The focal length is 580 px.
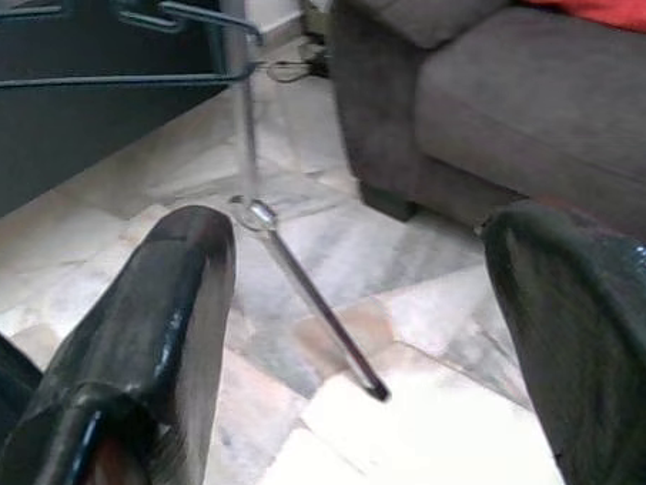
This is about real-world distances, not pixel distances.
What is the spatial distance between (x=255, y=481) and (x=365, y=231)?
0.588 m

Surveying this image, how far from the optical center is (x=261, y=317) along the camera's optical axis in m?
1.100

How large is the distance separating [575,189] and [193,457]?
3.034 ft

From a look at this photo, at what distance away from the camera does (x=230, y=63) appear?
0.680m

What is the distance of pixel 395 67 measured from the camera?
100.0cm

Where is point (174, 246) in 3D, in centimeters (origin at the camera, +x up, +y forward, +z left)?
(0.0, 7.2, 1.9)

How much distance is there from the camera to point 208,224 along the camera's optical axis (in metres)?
0.080

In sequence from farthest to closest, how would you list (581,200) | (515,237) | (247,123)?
(581,200)
(247,123)
(515,237)

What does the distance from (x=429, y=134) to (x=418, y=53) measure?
0.137 m

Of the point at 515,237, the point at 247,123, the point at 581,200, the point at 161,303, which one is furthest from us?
the point at 581,200

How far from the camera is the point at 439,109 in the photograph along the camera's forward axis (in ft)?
3.139

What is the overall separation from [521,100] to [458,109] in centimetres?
9.6

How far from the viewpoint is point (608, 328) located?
2.59 inches

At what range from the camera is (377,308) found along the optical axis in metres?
1.100

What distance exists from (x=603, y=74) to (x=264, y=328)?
69.1 cm

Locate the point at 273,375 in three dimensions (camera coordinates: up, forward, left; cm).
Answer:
(-23.3, 100.1, 8.8)

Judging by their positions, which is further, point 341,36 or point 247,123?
point 341,36

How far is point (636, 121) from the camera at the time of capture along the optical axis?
838mm

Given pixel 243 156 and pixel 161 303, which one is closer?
pixel 161 303

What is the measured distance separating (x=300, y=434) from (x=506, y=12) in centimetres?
76.8

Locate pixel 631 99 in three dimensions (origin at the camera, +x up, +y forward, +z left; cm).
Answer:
(20.2, 84.0, -43.3)

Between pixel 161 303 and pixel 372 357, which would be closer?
pixel 161 303

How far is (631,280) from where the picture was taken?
0.068 metres
